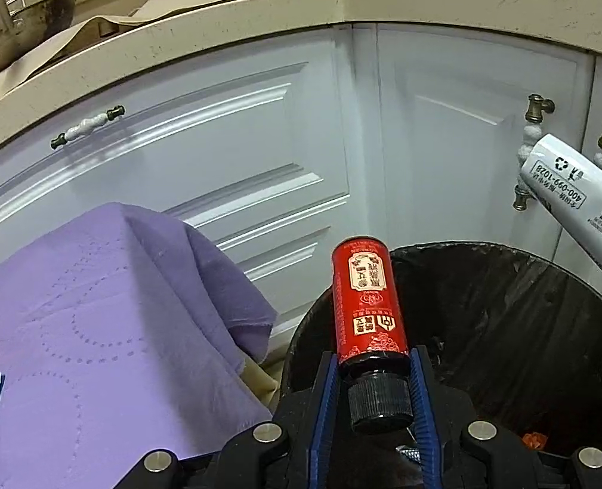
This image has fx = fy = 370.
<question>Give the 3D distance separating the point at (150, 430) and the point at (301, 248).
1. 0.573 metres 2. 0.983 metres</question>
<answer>1.</answer>
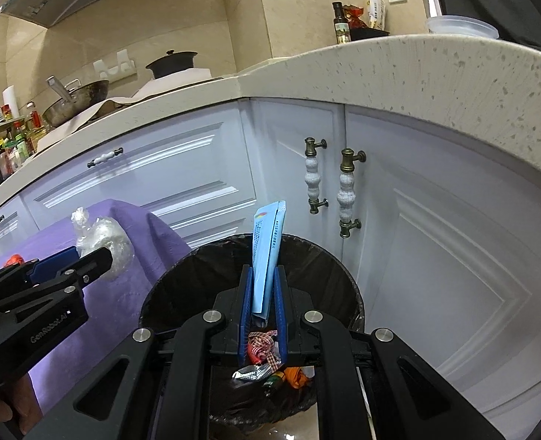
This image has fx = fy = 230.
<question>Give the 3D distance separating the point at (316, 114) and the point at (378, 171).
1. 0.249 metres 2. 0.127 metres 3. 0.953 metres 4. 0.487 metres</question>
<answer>2.</answer>
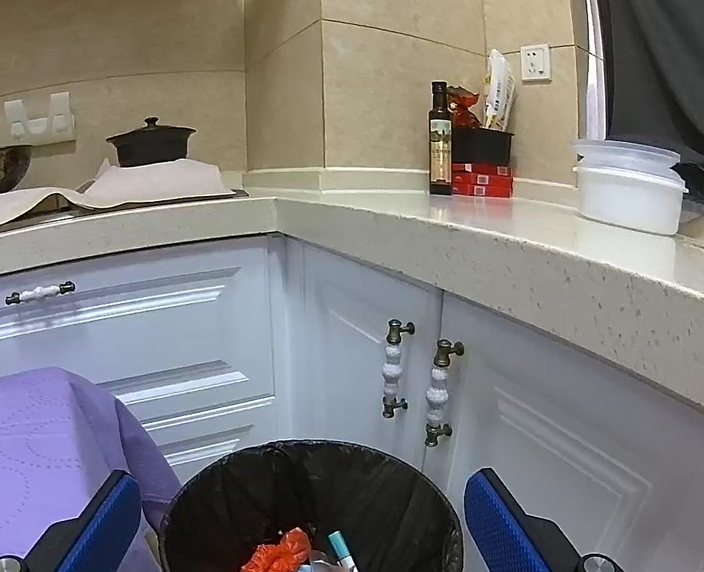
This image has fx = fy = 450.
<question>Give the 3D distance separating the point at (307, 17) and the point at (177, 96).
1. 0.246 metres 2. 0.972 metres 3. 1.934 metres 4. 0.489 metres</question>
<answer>4.</answer>
